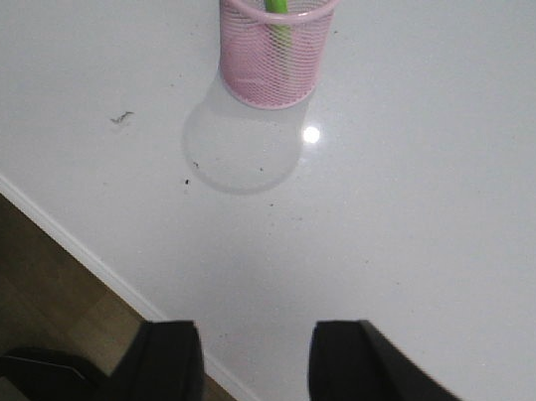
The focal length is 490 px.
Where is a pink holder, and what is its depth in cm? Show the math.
Pixel: (270, 50)
Opposite edges: (221, 54), (321, 54)
Size in the image = 321 - 221 = 100 px
Real size ≈ 7.3 cm
Distance from the camera = focal length × real size / size in the image = 490 × 7.3 / 100 = 35.8 cm
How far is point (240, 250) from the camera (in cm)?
34.9
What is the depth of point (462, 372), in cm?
32.4
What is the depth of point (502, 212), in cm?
36.4
